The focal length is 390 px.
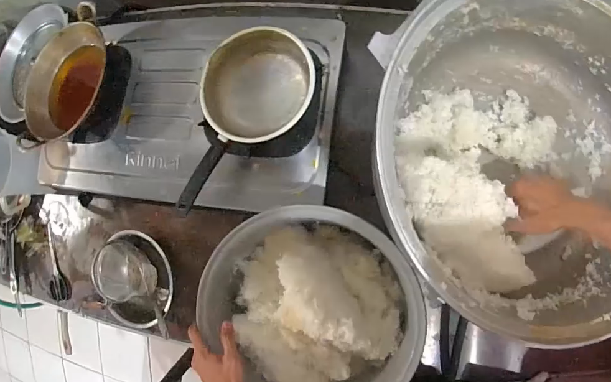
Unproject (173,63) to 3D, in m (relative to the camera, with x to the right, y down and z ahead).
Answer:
(-0.287, -0.262, 0.742)

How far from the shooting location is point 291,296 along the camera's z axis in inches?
23.14

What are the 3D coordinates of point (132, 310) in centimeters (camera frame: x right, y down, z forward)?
(-38.9, 25.0, 75.0)

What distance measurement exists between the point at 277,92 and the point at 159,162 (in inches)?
10.88

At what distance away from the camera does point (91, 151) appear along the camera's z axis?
2.454ft

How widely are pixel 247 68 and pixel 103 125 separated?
1.179ft

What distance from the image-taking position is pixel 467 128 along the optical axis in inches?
21.26

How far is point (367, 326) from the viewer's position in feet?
1.959

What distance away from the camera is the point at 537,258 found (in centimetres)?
55.5

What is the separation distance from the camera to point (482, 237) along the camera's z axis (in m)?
0.416

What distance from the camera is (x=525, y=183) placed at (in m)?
0.484

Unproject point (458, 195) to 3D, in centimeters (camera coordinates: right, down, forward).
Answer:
(18.1, 0.5, 43.0)

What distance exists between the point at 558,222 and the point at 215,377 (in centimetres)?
53.9

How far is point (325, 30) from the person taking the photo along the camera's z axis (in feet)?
2.225

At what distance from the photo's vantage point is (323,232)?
69.7 centimetres
